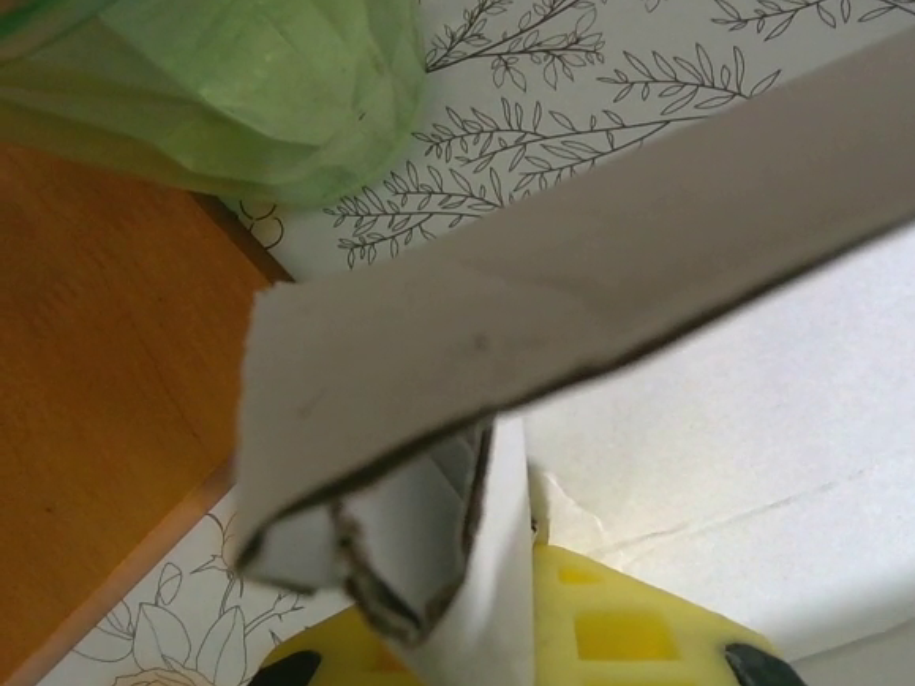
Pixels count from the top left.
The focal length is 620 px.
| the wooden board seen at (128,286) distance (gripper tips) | 11 centimetres |
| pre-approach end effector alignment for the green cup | Left by 4 centimetres and up by 7 centimetres |
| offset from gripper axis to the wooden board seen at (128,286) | Left by 9 centimetres and up by 3 centimetres |
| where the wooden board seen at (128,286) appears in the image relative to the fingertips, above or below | Above |
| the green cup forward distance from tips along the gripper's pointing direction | 2 centimetres |
